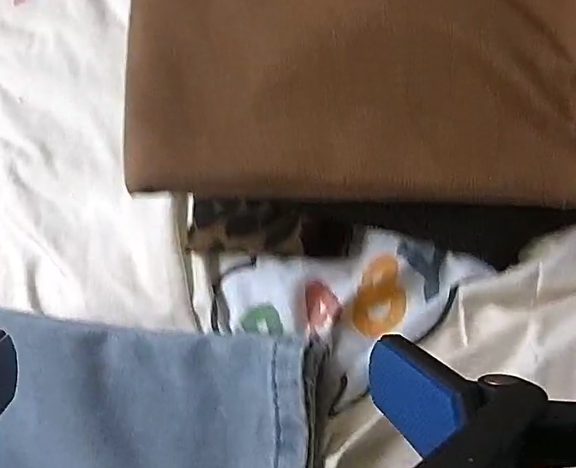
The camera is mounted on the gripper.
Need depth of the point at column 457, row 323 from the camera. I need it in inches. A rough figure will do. about 12 in
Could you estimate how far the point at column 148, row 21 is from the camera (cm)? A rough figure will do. about 31 cm
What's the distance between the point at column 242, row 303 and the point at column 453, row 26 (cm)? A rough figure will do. about 18 cm
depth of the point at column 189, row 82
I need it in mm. about 300 mm
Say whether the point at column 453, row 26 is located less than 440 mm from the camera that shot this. yes
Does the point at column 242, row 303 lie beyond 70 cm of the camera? no
